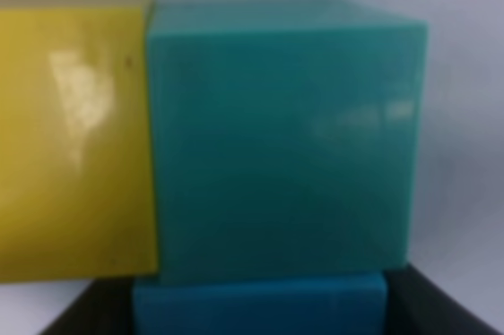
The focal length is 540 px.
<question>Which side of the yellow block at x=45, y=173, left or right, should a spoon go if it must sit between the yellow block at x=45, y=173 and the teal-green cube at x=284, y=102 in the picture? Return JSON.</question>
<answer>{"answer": "right"}</answer>
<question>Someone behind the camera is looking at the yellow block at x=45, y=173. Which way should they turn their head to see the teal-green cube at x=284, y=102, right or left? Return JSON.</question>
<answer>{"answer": "right"}</answer>
